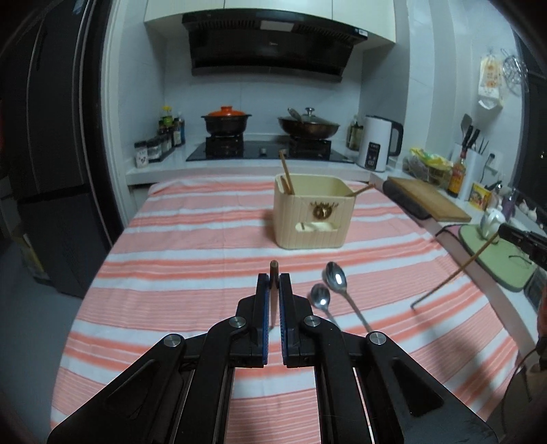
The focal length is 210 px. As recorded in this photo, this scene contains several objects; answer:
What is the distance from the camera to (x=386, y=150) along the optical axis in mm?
788

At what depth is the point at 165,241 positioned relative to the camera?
0.444 m

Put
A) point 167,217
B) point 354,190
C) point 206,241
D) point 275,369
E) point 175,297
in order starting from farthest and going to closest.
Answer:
point 354,190 > point 167,217 > point 206,241 > point 175,297 > point 275,369

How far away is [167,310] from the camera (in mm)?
295

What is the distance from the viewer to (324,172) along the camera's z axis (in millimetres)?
808

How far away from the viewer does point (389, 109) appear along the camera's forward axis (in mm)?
897

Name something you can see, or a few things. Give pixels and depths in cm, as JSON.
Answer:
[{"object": "holder", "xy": [313, 217], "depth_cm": 41.2}]

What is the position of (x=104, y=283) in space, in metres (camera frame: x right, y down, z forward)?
(-0.334, 0.115, 0.315)

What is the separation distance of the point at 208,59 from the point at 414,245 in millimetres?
1271

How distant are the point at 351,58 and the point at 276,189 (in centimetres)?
129.1

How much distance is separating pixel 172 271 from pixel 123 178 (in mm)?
583

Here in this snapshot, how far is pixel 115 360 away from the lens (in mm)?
196

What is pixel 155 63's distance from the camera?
2.474 feet

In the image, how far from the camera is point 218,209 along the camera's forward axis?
57.8 centimetres

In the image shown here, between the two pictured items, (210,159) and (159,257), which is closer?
(159,257)

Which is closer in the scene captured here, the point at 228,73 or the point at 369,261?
the point at 369,261

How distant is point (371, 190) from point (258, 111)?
84.3 cm

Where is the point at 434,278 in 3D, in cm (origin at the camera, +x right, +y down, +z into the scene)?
(37.4, 12.1, 36.9)
